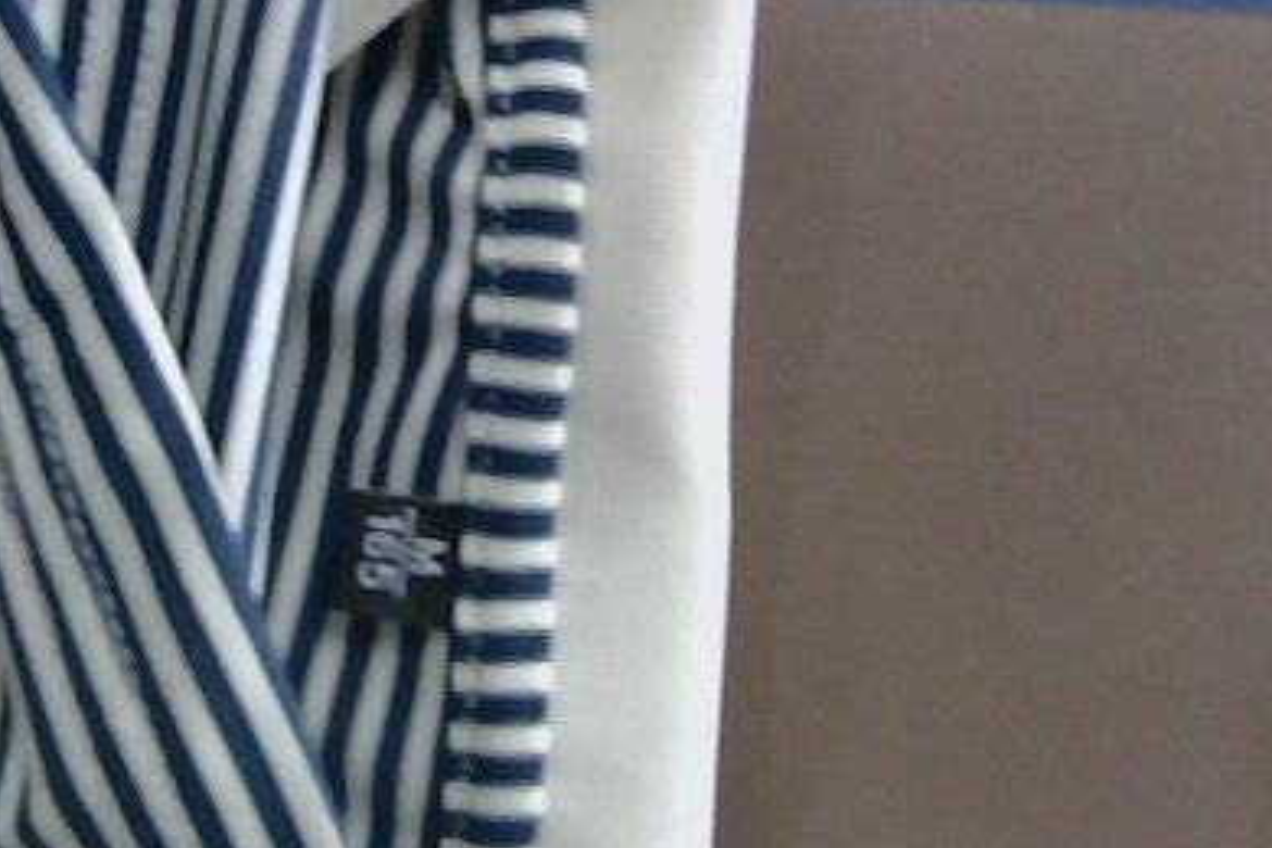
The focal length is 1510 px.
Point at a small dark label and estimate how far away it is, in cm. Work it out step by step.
Position in the image: (399, 543)
Endpoints: (340, 548), (459, 569)
Size in the image = sqrt((459 - 340)**2 + (569 - 548)**2) = 121 px
Real size ~ 1.3 cm
Distance = focal length * real size / size in the image = 1510 * 1.3 / 121 = 16.2 cm
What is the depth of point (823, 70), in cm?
17.5
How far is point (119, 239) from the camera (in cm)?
15.4
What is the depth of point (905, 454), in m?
0.174
